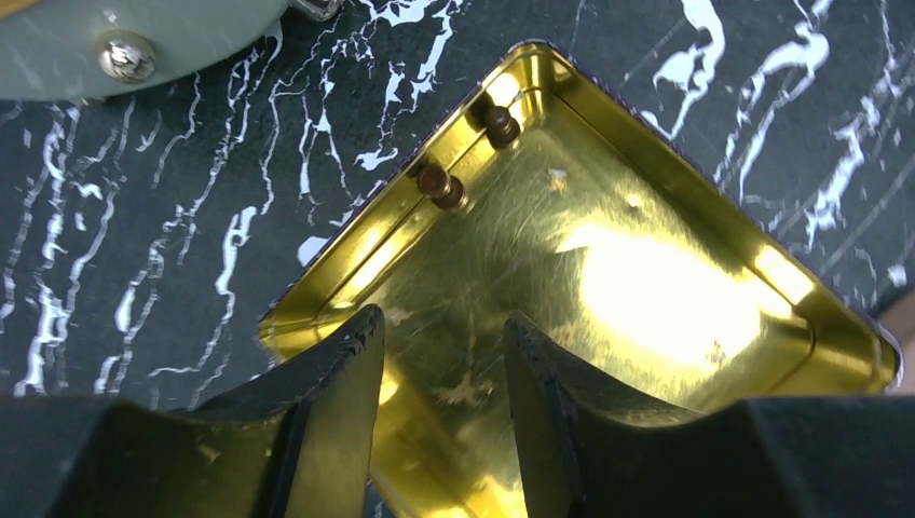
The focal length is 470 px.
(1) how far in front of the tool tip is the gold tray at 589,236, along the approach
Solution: about 62 millimeters
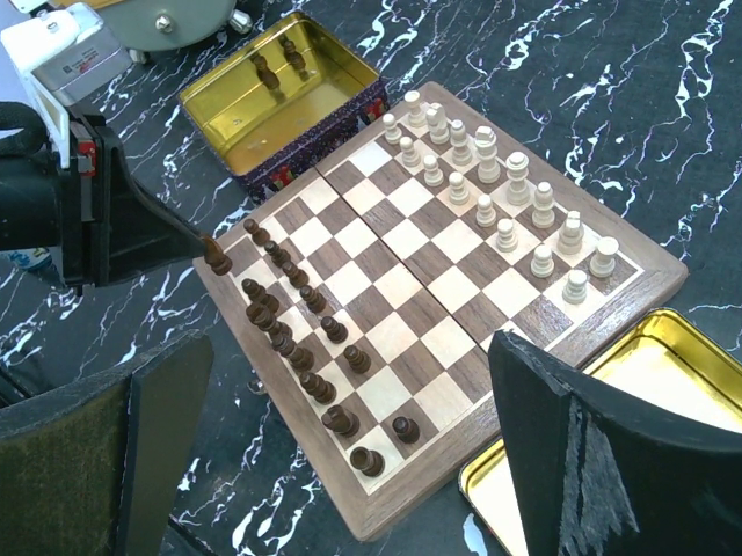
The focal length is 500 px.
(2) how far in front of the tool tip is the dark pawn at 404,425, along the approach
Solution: about 53 millimeters
